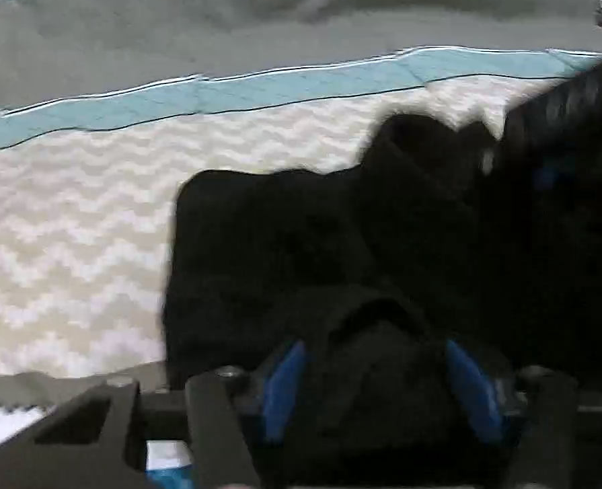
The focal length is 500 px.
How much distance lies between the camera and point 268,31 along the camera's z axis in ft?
2.033

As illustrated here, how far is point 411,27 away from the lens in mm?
623

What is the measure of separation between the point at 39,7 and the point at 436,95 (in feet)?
1.780

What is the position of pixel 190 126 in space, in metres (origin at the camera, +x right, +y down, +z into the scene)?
(-0.101, -0.104, 0.435)

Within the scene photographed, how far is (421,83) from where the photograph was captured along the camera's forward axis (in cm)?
50.2

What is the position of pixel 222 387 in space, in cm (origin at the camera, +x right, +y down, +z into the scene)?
(-1.6, 2.8, 9.5)

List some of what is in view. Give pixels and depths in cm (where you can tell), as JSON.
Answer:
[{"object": "black pants", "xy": [305, 254]}, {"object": "chevron-patterned bedspread", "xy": [34, 254], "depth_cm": 29.2}]

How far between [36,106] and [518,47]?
61.5cm

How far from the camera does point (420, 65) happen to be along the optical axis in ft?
1.741

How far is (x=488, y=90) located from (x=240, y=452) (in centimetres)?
48.7

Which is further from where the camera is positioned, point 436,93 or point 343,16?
point 343,16

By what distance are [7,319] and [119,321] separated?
0.072 meters

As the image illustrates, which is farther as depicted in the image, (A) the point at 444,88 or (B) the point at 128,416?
(A) the point at 444,88

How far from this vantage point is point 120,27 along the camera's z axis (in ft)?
1.912

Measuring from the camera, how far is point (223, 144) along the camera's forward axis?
40.8 cm

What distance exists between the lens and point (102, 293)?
0.272 meters

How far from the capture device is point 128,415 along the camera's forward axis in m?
0.084

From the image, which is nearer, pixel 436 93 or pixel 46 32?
pixel 436 93
